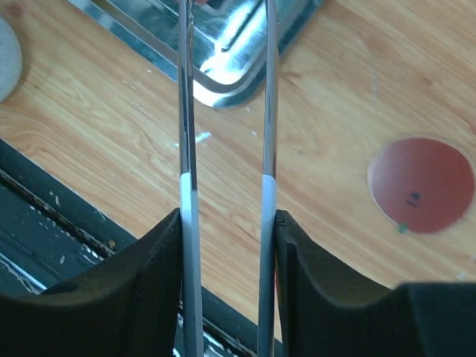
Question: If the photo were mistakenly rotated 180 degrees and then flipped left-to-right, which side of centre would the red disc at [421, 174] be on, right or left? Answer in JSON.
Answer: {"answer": "right"}

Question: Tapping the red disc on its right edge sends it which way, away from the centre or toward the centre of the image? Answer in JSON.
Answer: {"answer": "toward the centre"}

